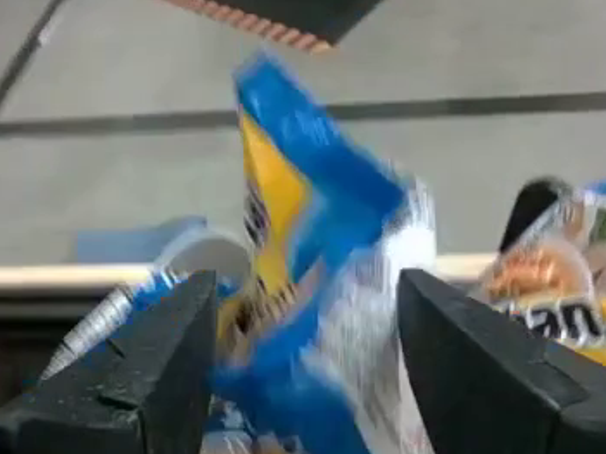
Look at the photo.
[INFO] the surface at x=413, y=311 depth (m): 0.100
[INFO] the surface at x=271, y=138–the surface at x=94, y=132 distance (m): 1.656
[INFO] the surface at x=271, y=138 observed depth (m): 0.150
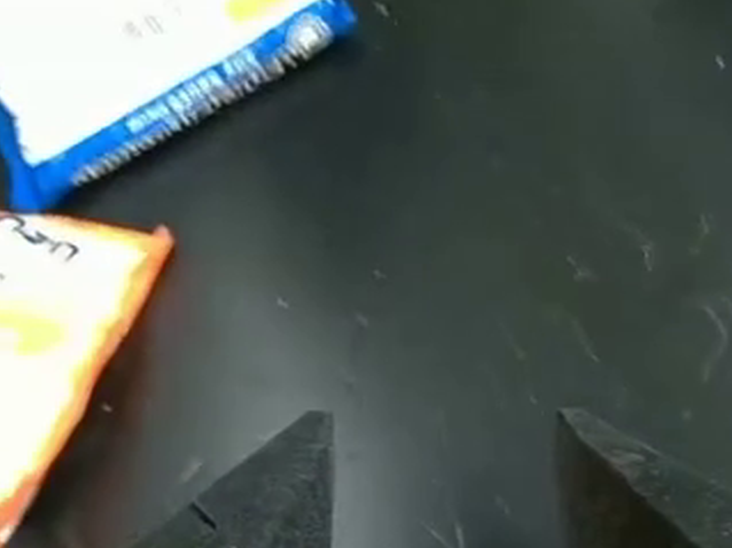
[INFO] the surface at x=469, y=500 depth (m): 0.226
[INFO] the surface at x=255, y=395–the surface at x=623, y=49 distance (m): 0.184
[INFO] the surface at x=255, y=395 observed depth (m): 0.246
